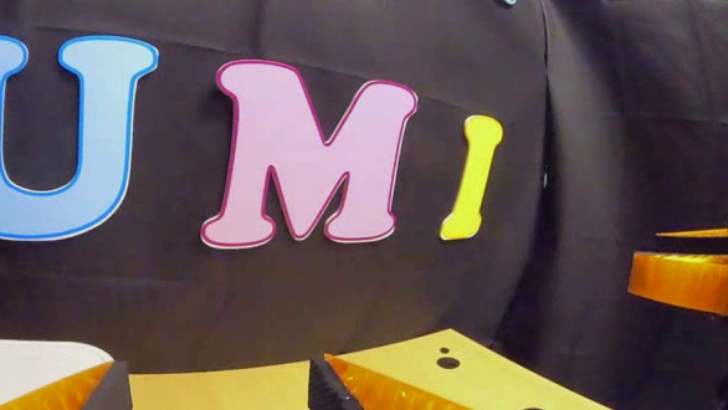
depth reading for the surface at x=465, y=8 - 29.4 inches
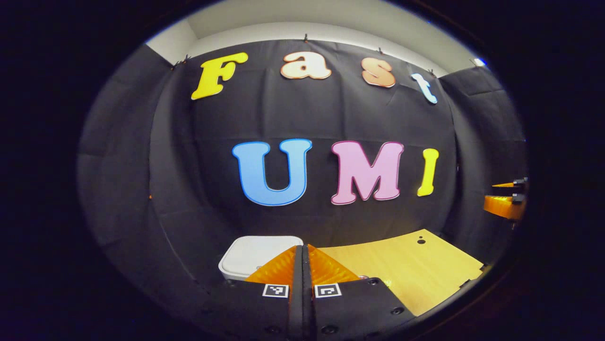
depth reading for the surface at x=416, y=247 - 21.7 inches
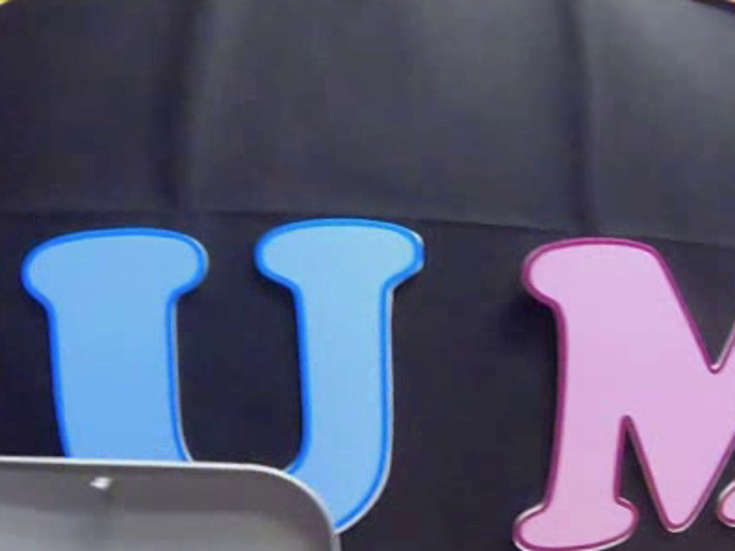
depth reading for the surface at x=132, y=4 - 19.8 inches
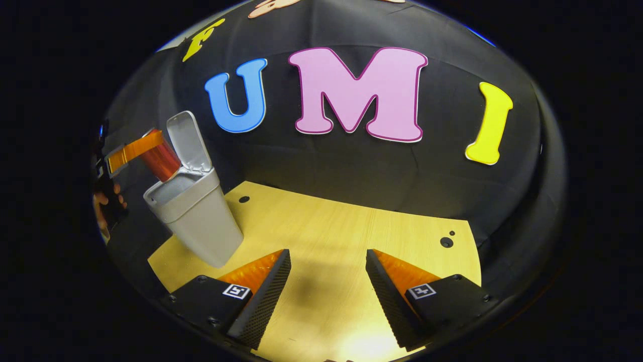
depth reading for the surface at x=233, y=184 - 32.0 inches
